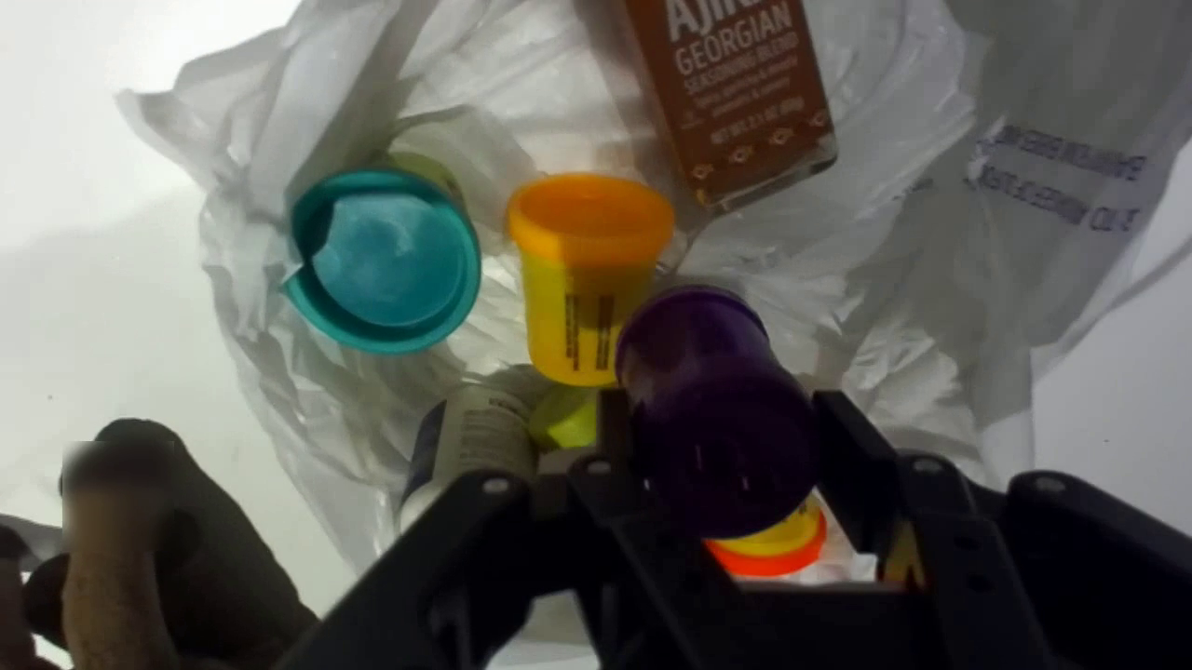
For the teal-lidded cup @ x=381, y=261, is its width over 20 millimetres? Yes.
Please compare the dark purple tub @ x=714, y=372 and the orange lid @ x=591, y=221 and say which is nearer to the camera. The dark purple tub.
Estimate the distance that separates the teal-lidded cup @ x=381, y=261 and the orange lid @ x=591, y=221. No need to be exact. About 59 millimetres.
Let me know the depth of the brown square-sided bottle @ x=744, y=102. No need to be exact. About 178 millimetres.
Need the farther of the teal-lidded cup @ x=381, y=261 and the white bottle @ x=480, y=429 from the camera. The white bottle.
